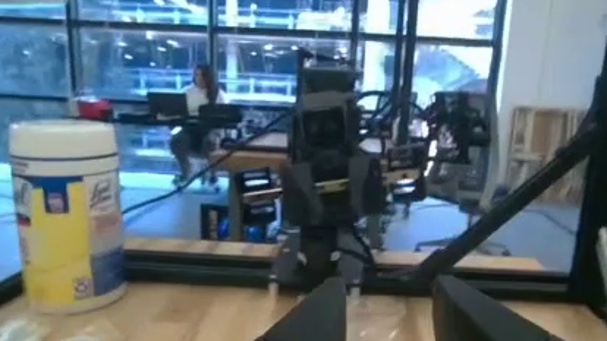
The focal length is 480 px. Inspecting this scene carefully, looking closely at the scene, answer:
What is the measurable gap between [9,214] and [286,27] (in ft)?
9.082

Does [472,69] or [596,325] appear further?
[472,69]

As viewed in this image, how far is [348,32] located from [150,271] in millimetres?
4131

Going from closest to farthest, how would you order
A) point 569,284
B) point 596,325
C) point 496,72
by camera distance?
point 596,325
point 569,284
point 496,72

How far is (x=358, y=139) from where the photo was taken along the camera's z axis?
471mm

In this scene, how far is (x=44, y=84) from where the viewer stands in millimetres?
4897

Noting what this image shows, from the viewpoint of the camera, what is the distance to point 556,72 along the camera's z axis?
4.298m

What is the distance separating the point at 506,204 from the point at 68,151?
508mm

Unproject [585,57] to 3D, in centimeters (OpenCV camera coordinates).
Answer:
(260.1, -104.4, 421.6)

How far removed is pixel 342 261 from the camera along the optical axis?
63.4 cm

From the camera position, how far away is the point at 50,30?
15.842ft

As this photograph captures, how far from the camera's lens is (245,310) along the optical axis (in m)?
0.565

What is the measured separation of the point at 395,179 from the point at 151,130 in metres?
4.337

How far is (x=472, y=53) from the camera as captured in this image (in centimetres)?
454.1

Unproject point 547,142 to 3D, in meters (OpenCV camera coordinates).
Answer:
(2.361, -0.273, 4.408)

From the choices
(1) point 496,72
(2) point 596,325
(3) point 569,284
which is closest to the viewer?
(2) point 596,325

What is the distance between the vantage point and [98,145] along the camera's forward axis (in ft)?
1.764

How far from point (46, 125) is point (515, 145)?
458.7cm

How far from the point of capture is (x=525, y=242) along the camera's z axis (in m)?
3.389

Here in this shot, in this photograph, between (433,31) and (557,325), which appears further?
(433,31)

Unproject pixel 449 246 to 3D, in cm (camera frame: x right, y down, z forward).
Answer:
(19.3, 10.0, 60.4)

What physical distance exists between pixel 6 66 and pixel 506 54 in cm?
476.9

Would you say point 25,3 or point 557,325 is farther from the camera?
point 25,3
